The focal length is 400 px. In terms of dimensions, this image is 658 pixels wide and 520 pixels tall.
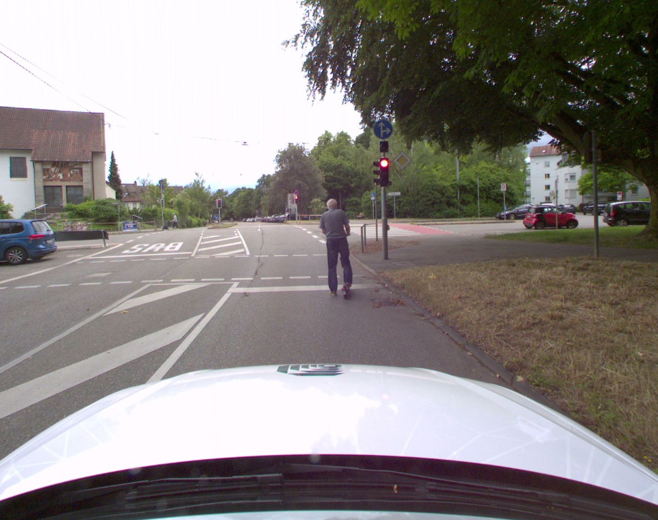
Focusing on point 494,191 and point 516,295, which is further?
point 494,191

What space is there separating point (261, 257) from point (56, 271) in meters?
6.24

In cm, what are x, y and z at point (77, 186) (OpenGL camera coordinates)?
(-2757, 790, -4086)

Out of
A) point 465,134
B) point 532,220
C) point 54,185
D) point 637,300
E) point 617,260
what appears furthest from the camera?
point 54,185

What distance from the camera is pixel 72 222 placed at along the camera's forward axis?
3272cm

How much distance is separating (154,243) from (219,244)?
167 inches

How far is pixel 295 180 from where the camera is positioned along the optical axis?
5059 cm

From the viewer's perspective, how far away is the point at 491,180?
43305 millimetres

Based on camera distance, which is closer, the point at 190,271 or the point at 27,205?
the point at 190,271

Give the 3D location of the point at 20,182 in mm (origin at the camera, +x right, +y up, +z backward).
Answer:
(-32956, 8010, -39300)

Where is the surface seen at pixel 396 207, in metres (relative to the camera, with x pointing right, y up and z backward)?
(7.17, 5.74, -43.51)

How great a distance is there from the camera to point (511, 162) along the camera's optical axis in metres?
48.8

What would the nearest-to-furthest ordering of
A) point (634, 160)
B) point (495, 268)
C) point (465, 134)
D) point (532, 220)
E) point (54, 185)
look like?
1. point (495, 268)
2. point (634, 160)
3. point (465, 134)
4. point (532, 220)
5. point (54, 185)

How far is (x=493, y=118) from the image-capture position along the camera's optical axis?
52.5ft

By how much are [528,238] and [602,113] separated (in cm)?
505

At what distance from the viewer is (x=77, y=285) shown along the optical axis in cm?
886

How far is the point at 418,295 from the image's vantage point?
6741 millimetres

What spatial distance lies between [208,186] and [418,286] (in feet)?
189

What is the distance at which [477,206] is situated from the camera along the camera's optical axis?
4336 centimetres

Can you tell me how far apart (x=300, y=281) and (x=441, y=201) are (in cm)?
3667

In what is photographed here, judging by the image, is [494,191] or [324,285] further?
[494,191]

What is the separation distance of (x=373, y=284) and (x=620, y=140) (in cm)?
1309

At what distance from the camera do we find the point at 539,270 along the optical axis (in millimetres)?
7389
